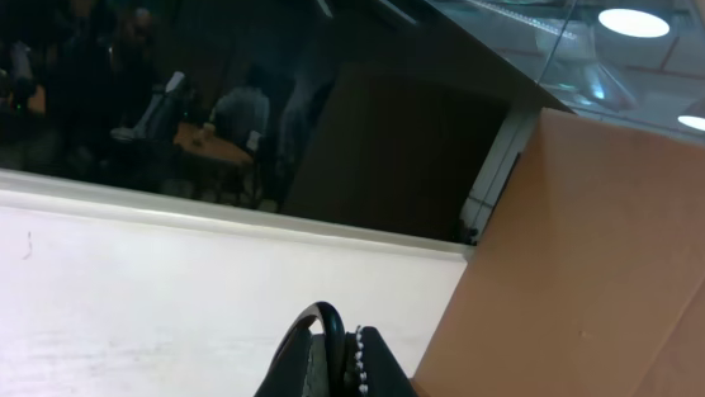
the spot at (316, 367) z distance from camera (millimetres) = 79
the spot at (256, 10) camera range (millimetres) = 586
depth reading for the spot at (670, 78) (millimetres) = 1343
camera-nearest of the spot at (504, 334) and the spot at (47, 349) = spot at (47, 349)
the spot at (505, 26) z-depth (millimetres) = 911
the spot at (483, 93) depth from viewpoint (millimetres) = 920
